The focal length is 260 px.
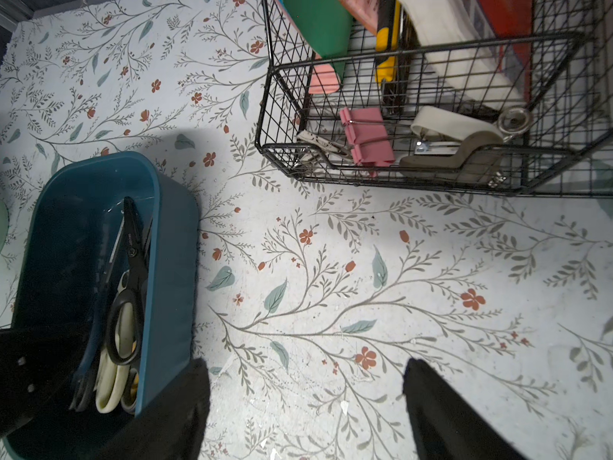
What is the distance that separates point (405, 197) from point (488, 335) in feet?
0.368

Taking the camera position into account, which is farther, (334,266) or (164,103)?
(164,103)

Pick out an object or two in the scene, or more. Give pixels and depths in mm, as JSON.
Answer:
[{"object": "pink binder clip", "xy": [368, 135], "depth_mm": 205}, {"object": "tub", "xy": [171, 278], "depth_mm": 221}]

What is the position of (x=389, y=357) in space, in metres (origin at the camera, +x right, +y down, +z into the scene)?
(0.066, 0.094, 0.203)

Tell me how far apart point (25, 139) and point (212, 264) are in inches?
16.18

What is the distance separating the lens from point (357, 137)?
0.204m

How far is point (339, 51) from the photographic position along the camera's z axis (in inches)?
8.75

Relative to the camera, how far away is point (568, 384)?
6.62 inches

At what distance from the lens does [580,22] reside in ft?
0.609

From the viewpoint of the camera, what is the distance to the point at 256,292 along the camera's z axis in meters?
0.248

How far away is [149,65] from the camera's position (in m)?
0.348

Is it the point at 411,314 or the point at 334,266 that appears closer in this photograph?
the point at 411,314

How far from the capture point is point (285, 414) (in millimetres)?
221

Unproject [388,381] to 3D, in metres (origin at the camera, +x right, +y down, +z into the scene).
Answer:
(0.064, 0.110, 0.201)

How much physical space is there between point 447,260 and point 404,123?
11.2 cm

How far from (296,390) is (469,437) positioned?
7.33 inches

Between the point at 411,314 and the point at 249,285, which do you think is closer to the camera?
the point at 411,314

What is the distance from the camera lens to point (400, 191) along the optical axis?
0.722 ft
